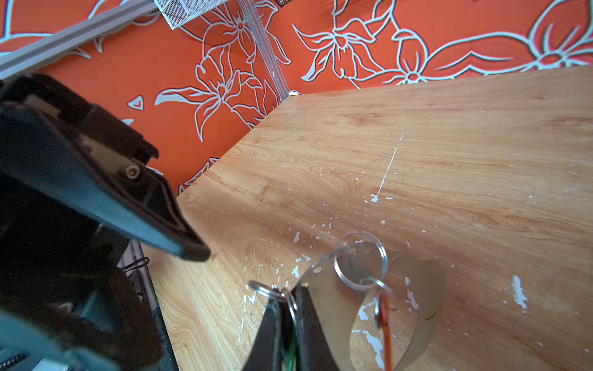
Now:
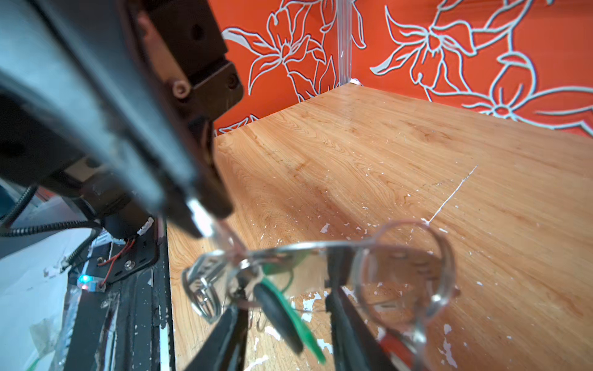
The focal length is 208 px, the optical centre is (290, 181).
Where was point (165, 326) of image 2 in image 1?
out of view
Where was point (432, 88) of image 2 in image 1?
[355, 77]
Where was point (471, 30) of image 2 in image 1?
[363, 23]
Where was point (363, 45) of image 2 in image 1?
[288, 61]
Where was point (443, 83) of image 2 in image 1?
[361, 70]
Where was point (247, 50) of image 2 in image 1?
[186, 103]
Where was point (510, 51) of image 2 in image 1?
[398, 30]
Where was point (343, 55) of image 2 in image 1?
[275, 75]
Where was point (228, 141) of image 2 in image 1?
[195, 191]
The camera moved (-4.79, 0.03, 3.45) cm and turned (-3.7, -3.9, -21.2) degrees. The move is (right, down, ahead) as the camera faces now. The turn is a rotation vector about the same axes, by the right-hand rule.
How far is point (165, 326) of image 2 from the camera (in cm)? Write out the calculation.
Match in image 1: out of view, so can't triangulate
Depth ≈ 25.3 cm
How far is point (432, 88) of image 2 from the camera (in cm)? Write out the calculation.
Match in image 1: (355, 77)
Lens distortion: small, but non-square pixels can throw off triangulation
Depth ≈ 59.0 cm
